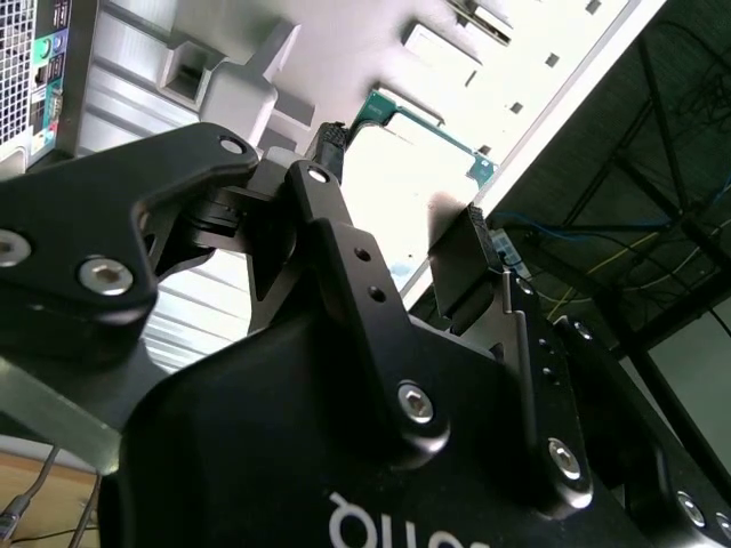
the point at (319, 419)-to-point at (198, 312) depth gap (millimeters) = 417
